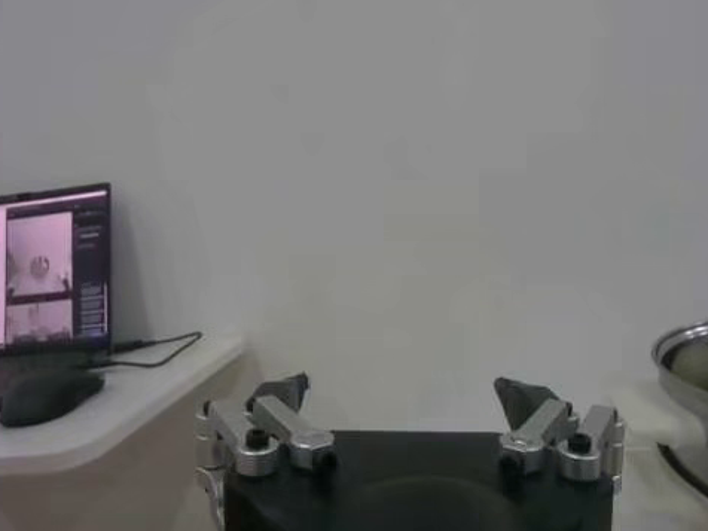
**Question:** Please report the distance between the lens and the surface at [488, 371].
A. 68.2 cm
B. 122.4 cm
**Answer:** A. 68.2 cm

**Question:** Please report the distance between the lens and the surface at [415, 244].
A. 109.2 cm
B. 68.7 cm
**Answer:** B. 68.7 cm

**Question:** Please report the distance between the lens and the surface at [203, 249].
A. 75.4 cm
B. 163.3 cm
**Answer:** A. 75.4 cm

**Question:** Please report the distance between the lens and the surface at [220, 51].
A. 36.6 cm
B. 18.6 cm
C. 71.9 cm
**Answer:** C. 71.9 cm

**Question:** Please report the distance between the lens and the surface at [351, 192].
A. 137.4 cm
B. 98.0 cm
C. 69.9 cm
**Answer:** C. 69.9 cm

**Question:** Please report the distance between the lens and the surface at [429, 91].
A. 66.3 cm
B. 139.9 cm
C. 295.0 cm
**Answer:** A. 66.3 cm

**Question:** the depth at the surface at [82, 384]?
A. 25.1 cm
B. 53.7 cm
**Answer:** B. 53.7 cm

